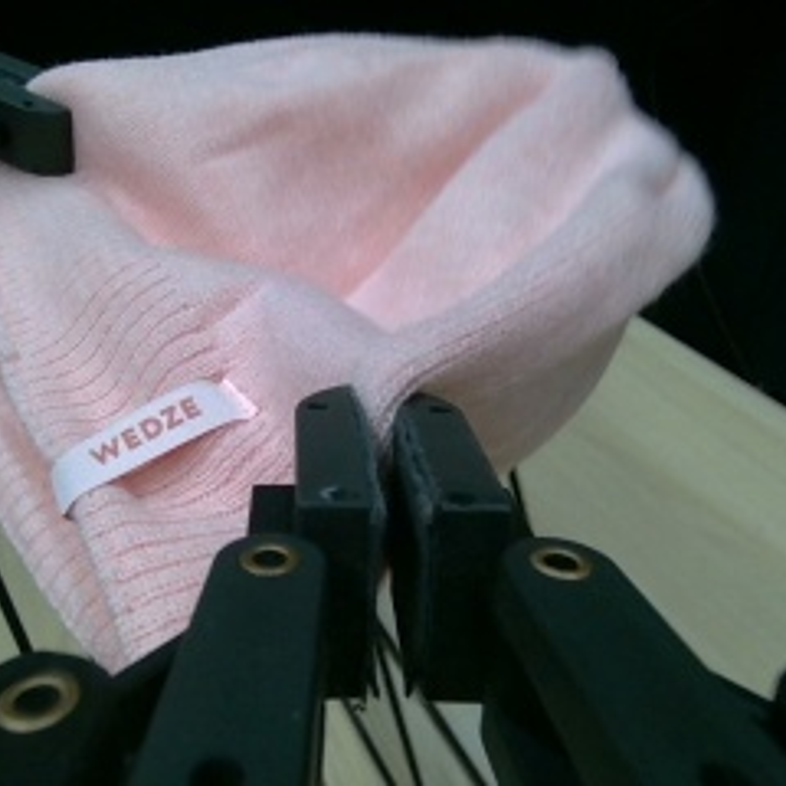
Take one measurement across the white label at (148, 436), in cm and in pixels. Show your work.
Actual size ≈ 4.3 cm
Edges: (52, 487), (238, 389)
Apparent size = √((238 - 52)² + (487 - 389)²) = 210 px
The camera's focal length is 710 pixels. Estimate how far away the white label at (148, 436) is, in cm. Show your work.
Distance = focal length × actual size / apparent size = 710 × 4.3 / 210 = 14.5 cm
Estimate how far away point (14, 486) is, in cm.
15.6
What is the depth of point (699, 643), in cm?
31.2
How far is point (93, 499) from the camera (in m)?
0.138
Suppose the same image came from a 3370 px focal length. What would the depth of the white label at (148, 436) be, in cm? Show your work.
Distance = focal length × actual size / apparent size = 3370 × 4.3 / 210 = 69.0 cm
